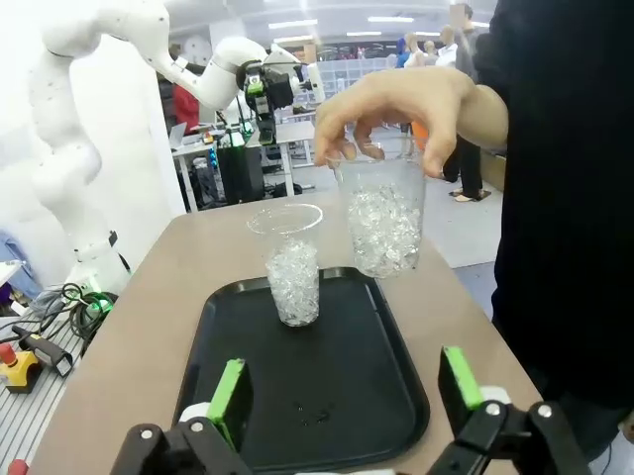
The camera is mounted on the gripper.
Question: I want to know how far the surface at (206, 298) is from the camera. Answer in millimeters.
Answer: Its depth is about 562 mm.

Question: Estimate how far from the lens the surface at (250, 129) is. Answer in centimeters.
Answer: Estimated at 311.5 cm.

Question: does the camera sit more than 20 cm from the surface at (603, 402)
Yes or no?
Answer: yes

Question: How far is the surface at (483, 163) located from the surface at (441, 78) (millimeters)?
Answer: Somewhere around 3866 mm.

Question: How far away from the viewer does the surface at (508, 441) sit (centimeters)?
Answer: The depth is 8.2 cm.

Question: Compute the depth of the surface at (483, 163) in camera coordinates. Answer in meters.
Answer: Approximately 3.628 m.

